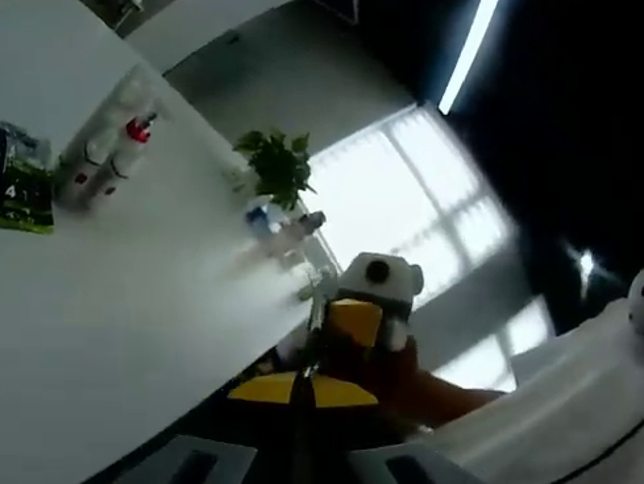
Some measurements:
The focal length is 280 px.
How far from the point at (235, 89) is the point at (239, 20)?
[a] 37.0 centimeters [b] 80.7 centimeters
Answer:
b
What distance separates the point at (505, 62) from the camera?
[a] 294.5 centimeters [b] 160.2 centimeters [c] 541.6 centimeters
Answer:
b
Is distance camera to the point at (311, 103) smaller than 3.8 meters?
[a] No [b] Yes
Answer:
b
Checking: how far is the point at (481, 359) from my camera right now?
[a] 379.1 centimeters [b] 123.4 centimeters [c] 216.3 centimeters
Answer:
c
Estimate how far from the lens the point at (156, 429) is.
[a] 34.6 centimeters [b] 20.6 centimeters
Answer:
b
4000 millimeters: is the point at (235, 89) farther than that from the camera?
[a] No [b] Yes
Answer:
a
